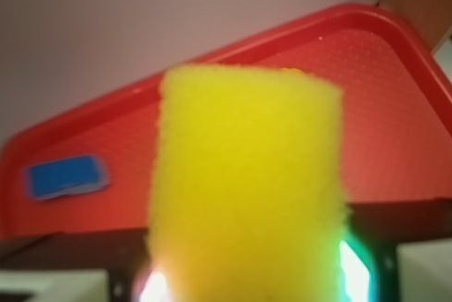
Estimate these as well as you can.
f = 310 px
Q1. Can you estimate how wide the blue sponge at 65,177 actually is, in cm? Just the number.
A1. 3.2

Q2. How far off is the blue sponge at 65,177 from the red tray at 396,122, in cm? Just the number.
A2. 28.0

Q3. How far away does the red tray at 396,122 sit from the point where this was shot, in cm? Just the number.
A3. 24.9

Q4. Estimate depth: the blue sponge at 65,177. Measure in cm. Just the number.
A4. 25.1

